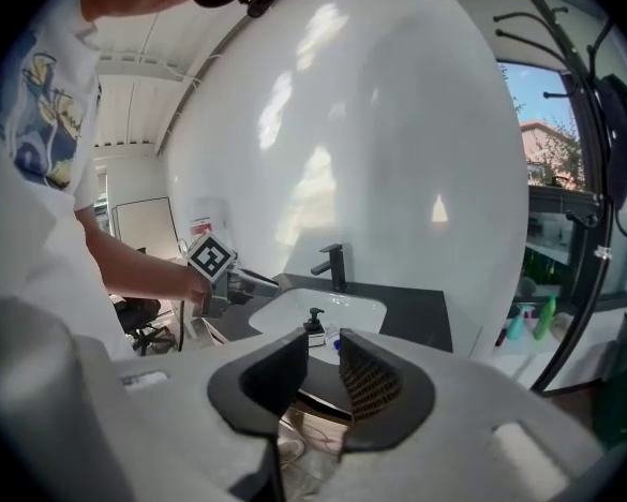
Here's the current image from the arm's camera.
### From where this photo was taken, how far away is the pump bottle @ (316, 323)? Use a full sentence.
Relative to the camera, the pump bottle @ (316, 323) sits at a depth of 54.0 cm.

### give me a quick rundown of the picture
A fisheye view past black gripper jaws shows a white basin with a black faucet on a dark counter, a person in a white shirt holding a tagged device on the left, and a window and coat rack on the right.

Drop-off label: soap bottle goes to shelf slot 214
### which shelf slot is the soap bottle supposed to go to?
Slot 214

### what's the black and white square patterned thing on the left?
It's a fiducial marker tag mounted on another handheld gripper.

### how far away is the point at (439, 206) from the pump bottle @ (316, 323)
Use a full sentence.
The segment joining the pump bottle @ (316, 323) and the point at (439, 206) has a length of 57.0 cm.

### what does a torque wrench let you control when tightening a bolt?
The tightening torque

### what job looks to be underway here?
Handheld gripper work at a sink

